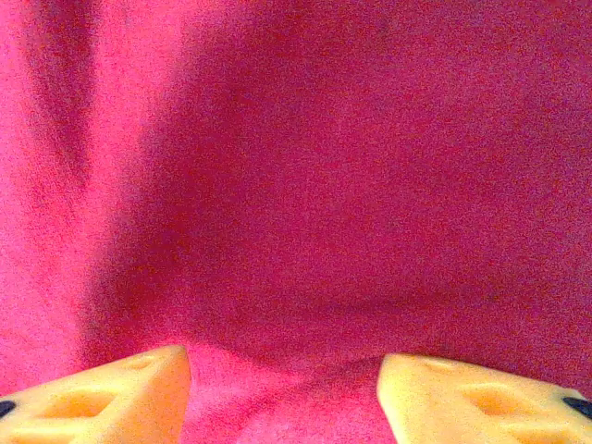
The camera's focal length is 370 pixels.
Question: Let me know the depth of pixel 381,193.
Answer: 76 mm

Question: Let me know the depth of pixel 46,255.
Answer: 99 mm

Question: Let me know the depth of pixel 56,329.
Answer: 108 mm

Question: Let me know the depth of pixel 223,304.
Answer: 91 mm

